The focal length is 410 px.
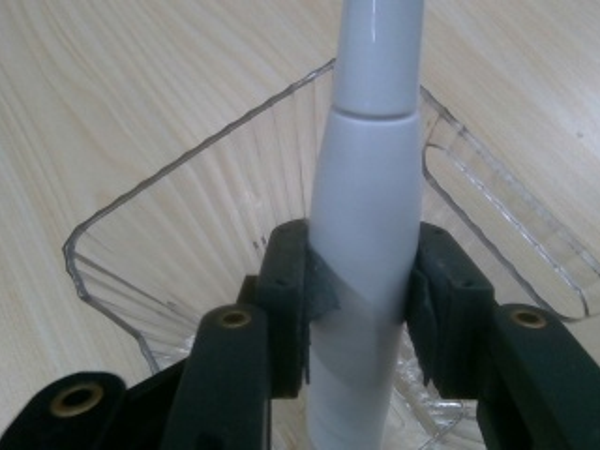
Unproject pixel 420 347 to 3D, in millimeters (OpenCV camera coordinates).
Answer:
(25, 26, 84)

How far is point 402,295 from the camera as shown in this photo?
90mm

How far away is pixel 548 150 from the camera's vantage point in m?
0.218

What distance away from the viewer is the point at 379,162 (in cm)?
7.6

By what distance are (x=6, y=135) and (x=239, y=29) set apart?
0.487 feet

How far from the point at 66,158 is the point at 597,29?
331 mm

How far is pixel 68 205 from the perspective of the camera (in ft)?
0.705

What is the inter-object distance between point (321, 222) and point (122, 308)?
0.143 meters

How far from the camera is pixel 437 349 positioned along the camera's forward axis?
7.6cm

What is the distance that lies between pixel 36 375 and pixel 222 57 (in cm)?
19.5

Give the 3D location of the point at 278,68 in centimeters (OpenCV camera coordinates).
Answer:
(-1.3, -9.5, 24.7)

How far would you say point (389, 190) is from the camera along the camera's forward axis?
78 millimetres

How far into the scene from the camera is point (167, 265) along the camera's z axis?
0.200m

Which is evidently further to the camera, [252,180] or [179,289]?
[252,180]

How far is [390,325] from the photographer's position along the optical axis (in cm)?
9.2

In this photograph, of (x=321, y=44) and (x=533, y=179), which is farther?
(x=321, y=44)

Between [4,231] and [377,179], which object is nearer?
[377,179]
